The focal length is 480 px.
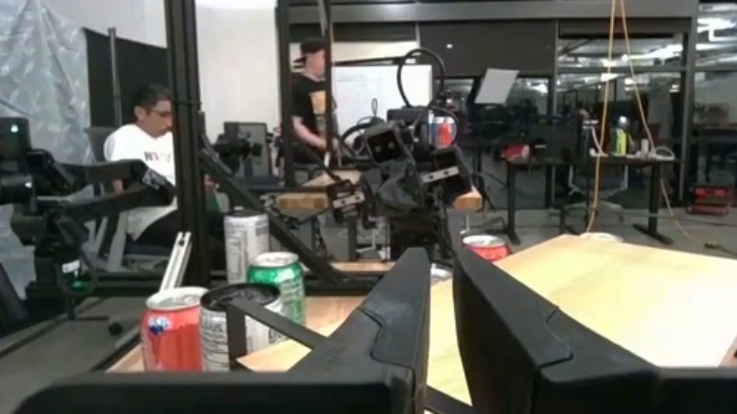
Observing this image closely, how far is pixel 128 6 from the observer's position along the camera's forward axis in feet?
11.302

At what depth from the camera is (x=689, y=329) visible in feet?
0.838

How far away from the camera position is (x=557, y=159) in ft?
12.784

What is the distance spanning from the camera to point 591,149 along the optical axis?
3885 mm

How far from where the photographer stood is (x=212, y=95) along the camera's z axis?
3.865m

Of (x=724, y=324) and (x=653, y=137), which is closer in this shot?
(x=724, y=324)

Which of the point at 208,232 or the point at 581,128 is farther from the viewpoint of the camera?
the point at 581,128

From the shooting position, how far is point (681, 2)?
3.855 metres

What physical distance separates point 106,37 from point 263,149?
118.5cm

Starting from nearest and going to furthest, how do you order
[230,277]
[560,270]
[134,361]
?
[560,270]
[134,361]
[230,277]

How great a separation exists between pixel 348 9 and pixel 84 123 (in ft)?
7.457

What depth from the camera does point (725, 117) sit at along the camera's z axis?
13.092 feet

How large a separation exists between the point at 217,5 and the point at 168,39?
3451 millimetres

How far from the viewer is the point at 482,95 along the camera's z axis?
3981 millimetres

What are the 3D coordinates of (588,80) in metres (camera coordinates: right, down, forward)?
(1.931, -1.110, 4.014)

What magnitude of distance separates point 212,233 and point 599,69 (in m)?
4.097

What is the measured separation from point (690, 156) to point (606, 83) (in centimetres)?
106.1

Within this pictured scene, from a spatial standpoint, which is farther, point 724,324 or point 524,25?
point 524,25

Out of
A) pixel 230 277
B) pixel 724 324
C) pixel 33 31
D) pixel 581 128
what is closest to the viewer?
pixel 724 324

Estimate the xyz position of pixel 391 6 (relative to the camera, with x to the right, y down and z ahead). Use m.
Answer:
(0.205, -1.748, 4.114)

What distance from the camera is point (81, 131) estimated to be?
297.3 cm

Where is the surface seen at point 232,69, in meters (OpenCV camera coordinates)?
(-1.066, -1.085, 3.840)

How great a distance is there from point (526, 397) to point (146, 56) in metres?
3.801
